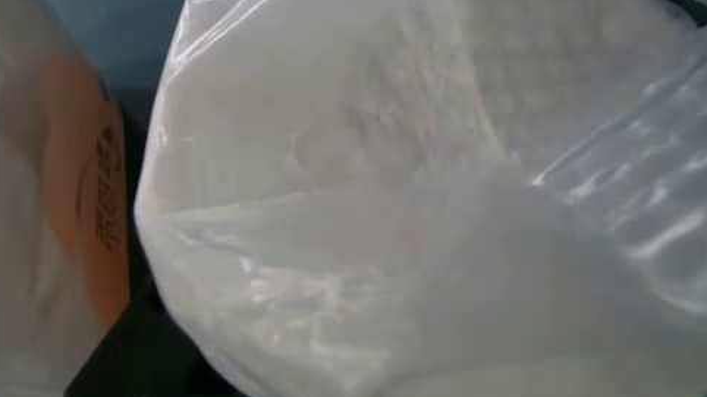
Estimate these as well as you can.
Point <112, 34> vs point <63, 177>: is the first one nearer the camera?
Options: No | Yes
No
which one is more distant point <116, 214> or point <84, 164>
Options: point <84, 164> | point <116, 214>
point <116, 214>
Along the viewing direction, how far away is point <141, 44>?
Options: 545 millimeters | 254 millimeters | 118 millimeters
254 millimeters
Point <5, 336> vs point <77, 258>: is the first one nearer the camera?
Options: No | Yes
Yes
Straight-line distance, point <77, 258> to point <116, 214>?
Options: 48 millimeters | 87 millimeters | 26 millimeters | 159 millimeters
48 millimeters
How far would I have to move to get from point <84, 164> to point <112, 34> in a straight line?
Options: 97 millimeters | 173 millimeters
97 millimeters
